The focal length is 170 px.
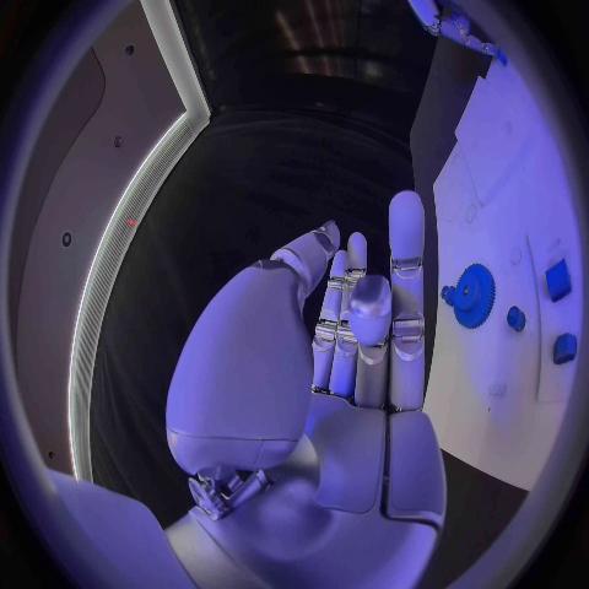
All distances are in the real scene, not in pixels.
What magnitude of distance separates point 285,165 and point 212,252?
0.481 m

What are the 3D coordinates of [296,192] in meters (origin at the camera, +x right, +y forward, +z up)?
(-0.003, 0.669, 0.358)

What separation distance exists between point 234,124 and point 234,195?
0.691 m

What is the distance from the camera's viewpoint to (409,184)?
2.023ft

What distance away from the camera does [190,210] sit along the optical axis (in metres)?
0.776

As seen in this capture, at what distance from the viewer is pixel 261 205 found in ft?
2.232

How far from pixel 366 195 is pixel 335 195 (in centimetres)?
13.2

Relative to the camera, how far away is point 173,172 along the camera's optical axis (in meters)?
0.956

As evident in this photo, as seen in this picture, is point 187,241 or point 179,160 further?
point 179,160

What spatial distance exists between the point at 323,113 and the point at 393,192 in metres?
0.662

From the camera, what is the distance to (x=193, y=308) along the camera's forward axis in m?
0.624

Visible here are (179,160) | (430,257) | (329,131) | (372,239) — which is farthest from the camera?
(179,160)

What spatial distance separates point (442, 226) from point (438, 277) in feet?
0.246

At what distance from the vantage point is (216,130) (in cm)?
98.5

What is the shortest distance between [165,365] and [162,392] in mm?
105

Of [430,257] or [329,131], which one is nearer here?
[430,257]

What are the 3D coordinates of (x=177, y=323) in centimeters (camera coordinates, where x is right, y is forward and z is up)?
(-53.0, 62.4, -9.9)

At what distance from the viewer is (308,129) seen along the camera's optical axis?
0.788 m

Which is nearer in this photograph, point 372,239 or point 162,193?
point 372,239

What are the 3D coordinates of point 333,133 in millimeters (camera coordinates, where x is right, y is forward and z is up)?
(204, 756, 732)

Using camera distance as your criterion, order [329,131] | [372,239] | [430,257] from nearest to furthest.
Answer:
[430,257]
[372,239]
[329,131]

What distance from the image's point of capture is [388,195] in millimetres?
612

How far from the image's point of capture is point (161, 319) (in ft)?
2.123
